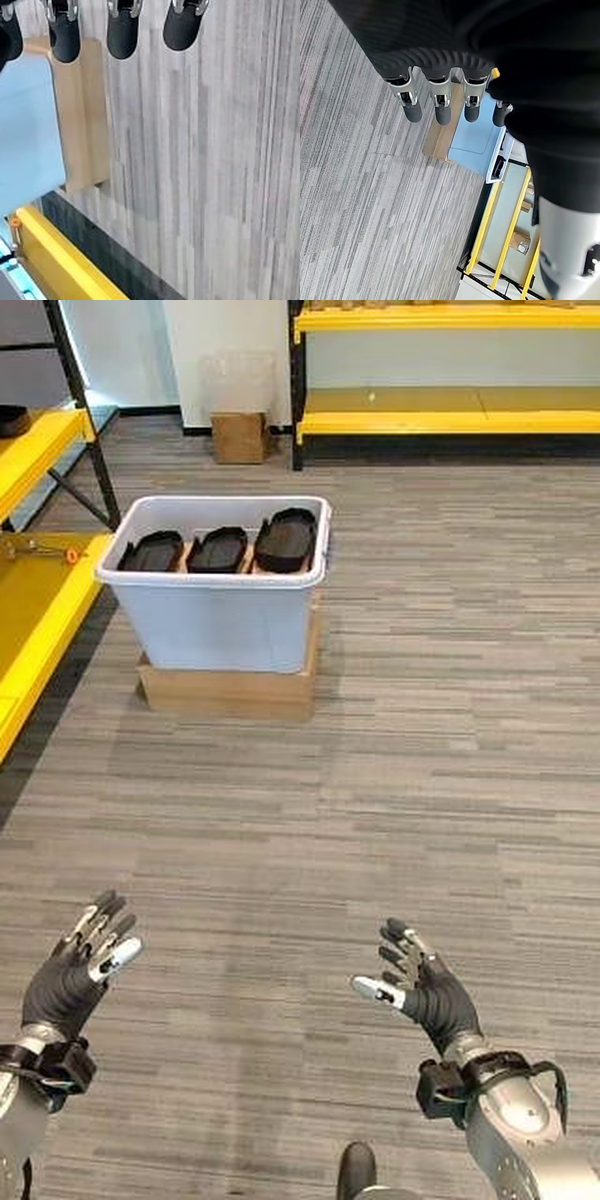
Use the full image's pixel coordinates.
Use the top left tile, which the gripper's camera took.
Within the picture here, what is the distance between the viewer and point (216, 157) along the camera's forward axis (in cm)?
80.8

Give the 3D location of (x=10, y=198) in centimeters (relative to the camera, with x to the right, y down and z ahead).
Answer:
(-34.0, 11.9, 94.9)

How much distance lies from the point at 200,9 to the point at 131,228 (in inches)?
42.06

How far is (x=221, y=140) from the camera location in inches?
30.82

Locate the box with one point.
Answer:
(20, 124)

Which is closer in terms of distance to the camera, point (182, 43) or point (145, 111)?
point (182, 43)

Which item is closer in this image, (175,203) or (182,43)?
(182,43)

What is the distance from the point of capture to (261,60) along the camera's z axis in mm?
640

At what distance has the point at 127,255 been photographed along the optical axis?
1.260 metres

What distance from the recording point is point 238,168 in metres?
0.775

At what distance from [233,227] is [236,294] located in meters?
0.170

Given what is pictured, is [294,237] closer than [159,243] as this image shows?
Yes

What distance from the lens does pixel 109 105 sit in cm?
104.2

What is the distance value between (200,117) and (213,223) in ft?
0.782

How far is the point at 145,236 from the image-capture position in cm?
113.2

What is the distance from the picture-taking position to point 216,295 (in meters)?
0.972

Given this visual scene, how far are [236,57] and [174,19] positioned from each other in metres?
0.542

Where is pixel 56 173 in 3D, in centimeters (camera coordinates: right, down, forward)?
(-24.6, 6.1, 102.2)
